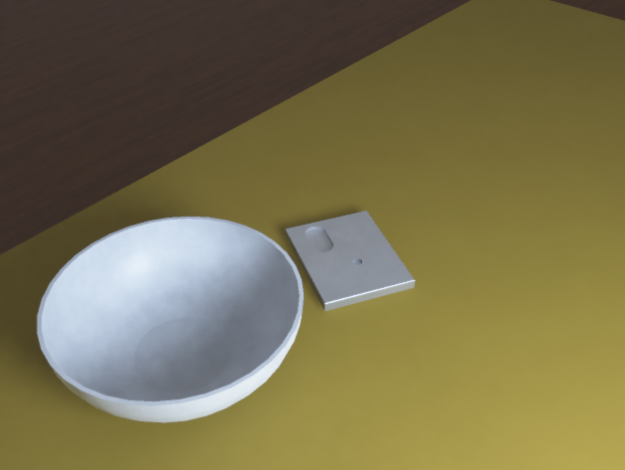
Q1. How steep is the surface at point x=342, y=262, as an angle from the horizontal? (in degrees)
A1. 0

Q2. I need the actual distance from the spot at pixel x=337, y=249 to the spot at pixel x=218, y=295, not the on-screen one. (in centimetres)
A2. 11.5

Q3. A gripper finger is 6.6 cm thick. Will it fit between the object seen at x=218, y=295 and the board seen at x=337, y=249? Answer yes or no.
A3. No.

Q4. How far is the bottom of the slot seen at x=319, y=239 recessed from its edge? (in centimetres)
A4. 0.4

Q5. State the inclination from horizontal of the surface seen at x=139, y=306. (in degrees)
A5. 35

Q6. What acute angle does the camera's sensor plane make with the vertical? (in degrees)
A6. 40

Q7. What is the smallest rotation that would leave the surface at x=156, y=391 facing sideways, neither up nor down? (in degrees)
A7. 82

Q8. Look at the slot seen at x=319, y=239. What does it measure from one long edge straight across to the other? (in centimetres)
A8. 1.9

